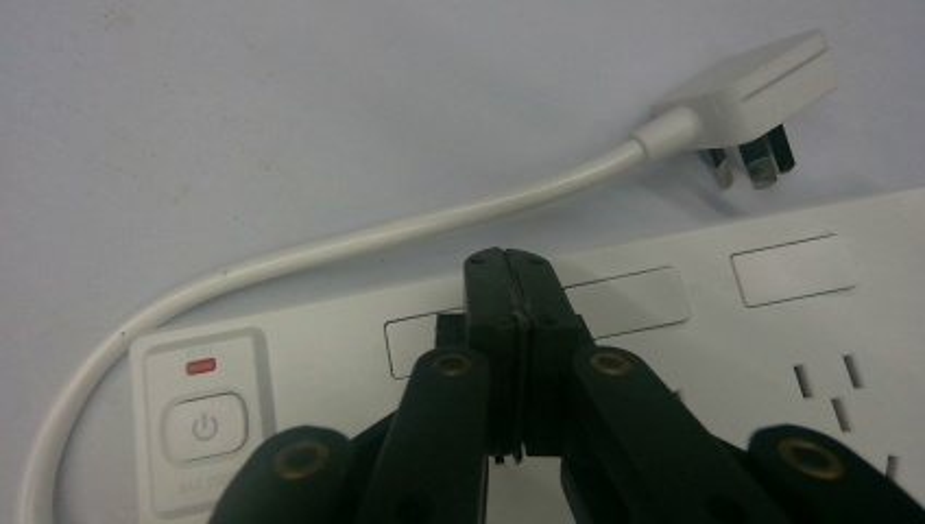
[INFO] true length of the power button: 0.02 meters
